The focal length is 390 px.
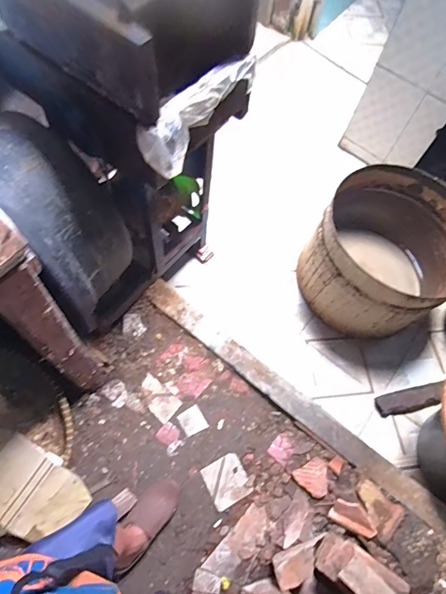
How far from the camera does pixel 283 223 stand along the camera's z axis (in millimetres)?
1908

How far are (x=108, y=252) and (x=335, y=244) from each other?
0.798 meters

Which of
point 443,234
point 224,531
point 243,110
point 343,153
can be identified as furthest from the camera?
point 343,153

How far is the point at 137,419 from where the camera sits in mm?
1344

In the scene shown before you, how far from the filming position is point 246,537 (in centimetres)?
120.6

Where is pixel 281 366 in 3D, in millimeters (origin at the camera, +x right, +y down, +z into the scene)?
(245, 291, 1619)

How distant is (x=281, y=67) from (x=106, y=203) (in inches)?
76.03

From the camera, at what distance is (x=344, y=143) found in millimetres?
2167

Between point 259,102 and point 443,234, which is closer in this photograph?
point 443,234

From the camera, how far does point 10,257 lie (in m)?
0.670

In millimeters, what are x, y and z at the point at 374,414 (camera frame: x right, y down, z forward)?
(598, 464, 1538)

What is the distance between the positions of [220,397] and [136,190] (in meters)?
0.765

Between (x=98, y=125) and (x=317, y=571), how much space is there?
133.7cm

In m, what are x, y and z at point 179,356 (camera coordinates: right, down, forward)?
(-0.160, 0.220, 1.445)

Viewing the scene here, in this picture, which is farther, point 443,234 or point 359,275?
point 443,234

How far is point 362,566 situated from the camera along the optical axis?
1.016m

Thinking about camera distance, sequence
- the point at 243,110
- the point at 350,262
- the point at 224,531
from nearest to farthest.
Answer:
the point at 243,110, the point at 224,531, the point at 350,262

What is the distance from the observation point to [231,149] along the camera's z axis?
210.0cm

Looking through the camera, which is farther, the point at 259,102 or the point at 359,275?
the point at 259,102

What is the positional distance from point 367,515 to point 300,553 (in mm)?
245

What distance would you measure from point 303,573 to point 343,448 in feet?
1.300

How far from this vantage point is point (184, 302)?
59.34 inches

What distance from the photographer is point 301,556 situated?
3.660 feet
